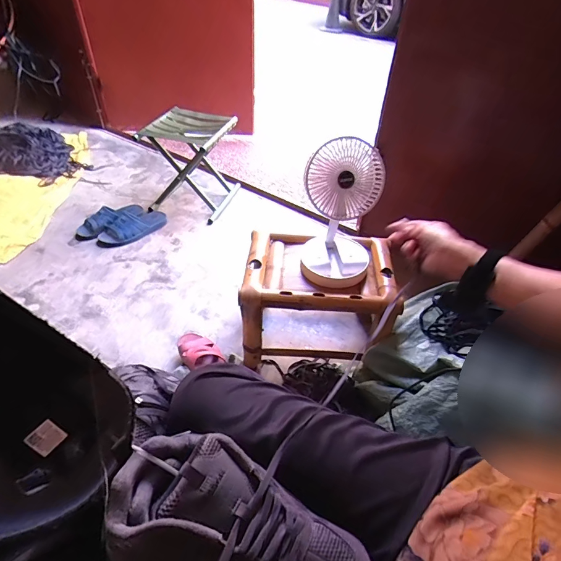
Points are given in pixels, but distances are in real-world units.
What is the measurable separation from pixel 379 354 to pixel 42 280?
1.04m

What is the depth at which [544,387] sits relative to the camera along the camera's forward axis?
633mm

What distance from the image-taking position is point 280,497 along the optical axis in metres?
0.34

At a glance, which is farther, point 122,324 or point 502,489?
point 122,324

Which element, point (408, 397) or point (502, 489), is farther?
point (408, 397)

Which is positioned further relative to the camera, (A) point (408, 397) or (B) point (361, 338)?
(B) point (361, 338)

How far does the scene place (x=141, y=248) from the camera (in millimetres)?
1334

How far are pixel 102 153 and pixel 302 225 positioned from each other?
1.05 meters

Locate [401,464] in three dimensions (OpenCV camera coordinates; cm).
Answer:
(12.5, 19.0, 37.4)

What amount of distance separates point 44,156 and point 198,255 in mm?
954

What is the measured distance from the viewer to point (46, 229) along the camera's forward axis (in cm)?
138.4

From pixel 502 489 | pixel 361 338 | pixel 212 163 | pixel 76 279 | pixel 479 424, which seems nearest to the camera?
pixel 502 489

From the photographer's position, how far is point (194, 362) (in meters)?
0.92

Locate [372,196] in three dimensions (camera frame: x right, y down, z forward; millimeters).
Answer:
(194, -176, 780)

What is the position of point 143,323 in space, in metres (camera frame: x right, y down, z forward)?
(-0.389, 0.123, 1.077)

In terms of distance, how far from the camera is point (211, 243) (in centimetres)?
138.1

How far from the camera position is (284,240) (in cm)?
98.0

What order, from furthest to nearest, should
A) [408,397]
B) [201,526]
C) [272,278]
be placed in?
[272,278], [408,397], [201,526]

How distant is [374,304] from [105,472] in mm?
610

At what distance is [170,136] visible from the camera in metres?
1.42

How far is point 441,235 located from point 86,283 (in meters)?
1.05

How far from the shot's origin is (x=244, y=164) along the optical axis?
189.2 centimetres

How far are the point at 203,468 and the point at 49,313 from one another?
1.00m
